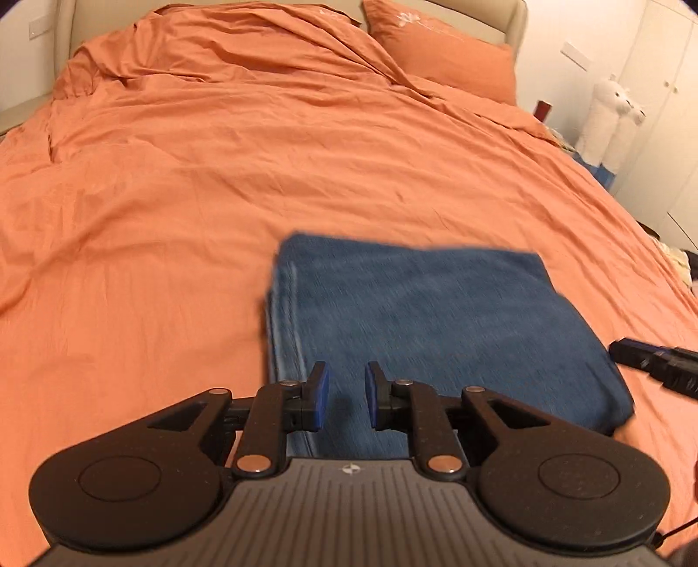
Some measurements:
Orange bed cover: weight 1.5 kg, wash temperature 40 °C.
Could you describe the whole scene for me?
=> A bed with a wrinkled orange cover and a beige headboard fills most of the view, with a folded dark blue garment lying on it. A black two-fingered gripper is at the bottom edge, and part of another dark device shows at the right. In the background are an orange pillow, white walls and what look like white plush toys beside the bed.
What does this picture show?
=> A black gripper is in front of a folded piece of dark blue fabric, which looks like denim clothing, lying on a bed with an orange cover.
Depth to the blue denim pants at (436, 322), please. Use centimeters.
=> 22.0 centimeters
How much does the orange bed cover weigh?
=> 1.5 kg
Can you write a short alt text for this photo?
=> Folded dark blue garment on an orange bed, seen from behind a black gripper.
